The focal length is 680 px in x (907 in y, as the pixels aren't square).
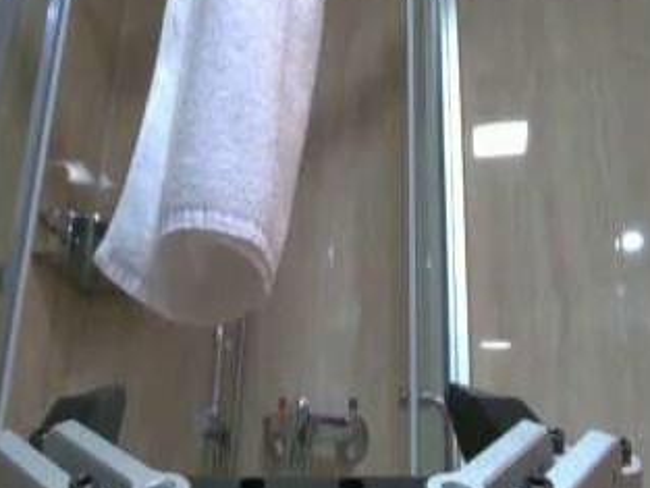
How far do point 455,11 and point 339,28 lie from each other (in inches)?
10.52

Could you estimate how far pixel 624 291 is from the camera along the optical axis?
1333 mm

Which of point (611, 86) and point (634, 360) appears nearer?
point (634, 360)

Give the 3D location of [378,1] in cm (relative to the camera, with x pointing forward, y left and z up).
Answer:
(161.3, -12.6, 43.7)

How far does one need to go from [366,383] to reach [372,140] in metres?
0.405

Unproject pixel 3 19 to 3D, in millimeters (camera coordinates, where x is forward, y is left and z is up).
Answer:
(708, 358, 187)

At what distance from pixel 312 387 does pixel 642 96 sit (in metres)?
0.816

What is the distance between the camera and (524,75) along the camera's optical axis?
59.96 inches

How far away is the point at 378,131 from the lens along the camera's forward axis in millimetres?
1508

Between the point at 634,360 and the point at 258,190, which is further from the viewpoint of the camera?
the point at 634,360

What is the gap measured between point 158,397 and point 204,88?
3.069 feet

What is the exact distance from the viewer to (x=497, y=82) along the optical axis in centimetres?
153.0

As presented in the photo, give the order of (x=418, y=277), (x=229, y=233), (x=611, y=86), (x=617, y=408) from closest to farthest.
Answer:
(x=229, y=233)
(x=418, y=277)
(x=617, y=408)
(x=611, y=86)

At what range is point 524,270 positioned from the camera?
138.3cm

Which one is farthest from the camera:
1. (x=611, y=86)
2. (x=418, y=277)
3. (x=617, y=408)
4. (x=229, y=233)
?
(x=611, y=86)

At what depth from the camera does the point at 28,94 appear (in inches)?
27.43

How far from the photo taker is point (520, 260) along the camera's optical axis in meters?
1.390

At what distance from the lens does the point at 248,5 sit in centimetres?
60.1

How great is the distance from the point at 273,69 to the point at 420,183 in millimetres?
475

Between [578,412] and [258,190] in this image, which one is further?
[578,412]

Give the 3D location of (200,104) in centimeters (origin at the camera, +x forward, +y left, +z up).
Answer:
(57.8, 10.9, 9.2)

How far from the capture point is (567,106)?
1.480m

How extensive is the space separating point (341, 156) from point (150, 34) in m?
0.587
